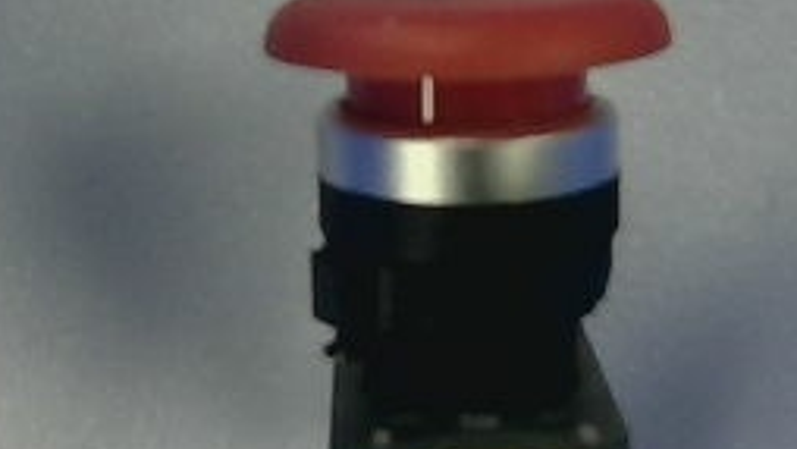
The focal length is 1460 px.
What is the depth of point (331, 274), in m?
0.144
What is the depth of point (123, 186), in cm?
18.4
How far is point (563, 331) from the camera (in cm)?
14.0
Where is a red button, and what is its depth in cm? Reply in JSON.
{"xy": [437, 51], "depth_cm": 13.6}
